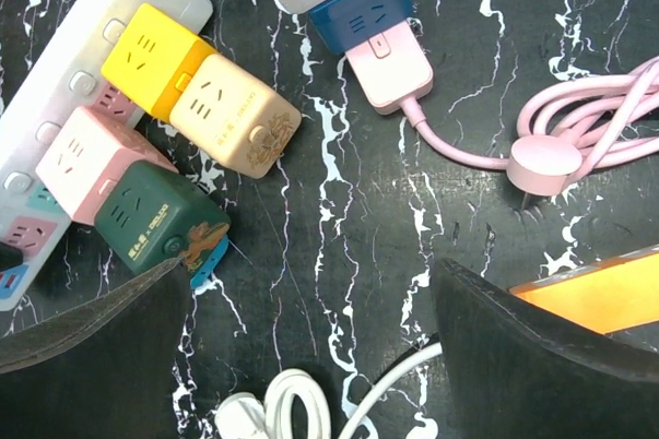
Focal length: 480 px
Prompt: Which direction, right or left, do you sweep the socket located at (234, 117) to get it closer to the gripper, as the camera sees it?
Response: right

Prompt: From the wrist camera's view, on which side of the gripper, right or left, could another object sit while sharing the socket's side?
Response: left

